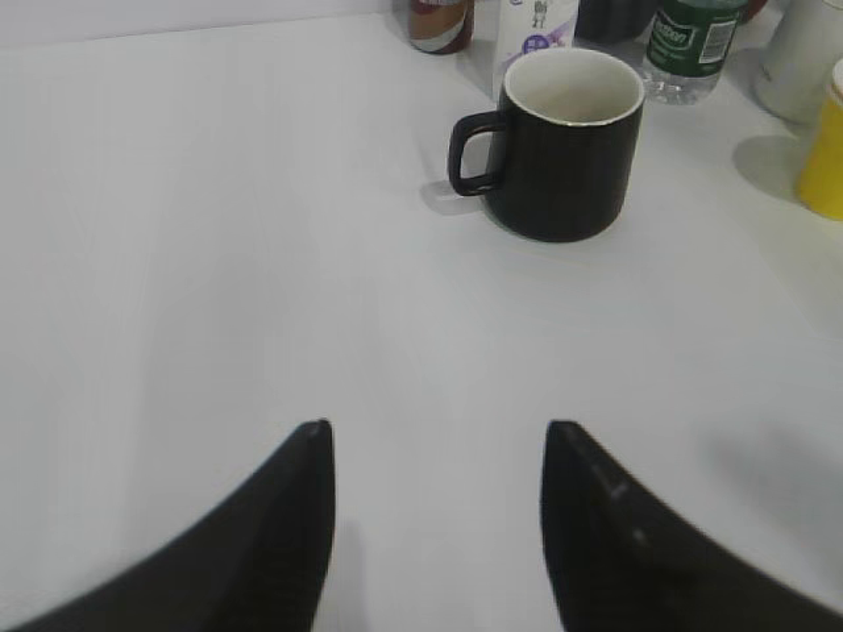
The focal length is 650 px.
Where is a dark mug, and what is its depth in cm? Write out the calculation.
Position in the image: (581, 157)
Edge pixels: (523, 235), (563, 49)
Apparent size = sqrt((563 - 523)**2 + (235 - 49)**2) = 190 px
True size ~ 11.5 cm
Distance = focal length * true size / apparent size = 650 * 11.5 / 190 = 39.3 cm
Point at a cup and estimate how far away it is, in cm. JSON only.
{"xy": [821, 181], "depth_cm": 41.5}
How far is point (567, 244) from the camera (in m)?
0.405
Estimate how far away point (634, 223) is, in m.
0.418
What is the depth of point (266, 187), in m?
0.443
